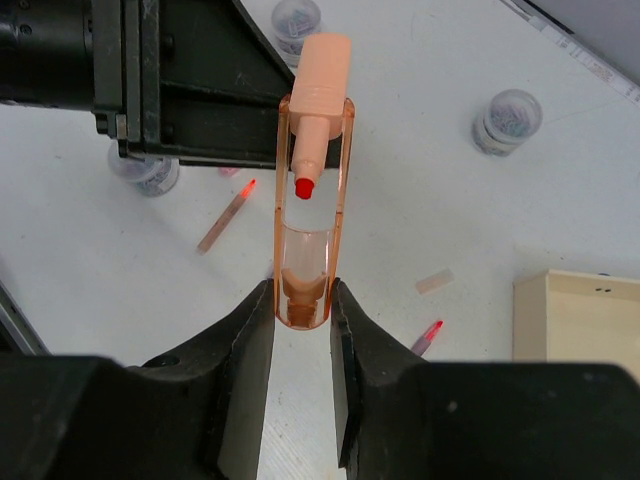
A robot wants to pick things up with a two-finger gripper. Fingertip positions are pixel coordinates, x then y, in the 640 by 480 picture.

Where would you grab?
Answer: [[472, 106], [533, 147]]

